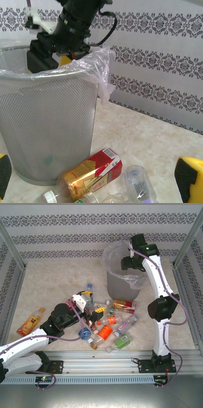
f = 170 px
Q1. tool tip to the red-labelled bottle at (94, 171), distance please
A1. ~11.1 inches

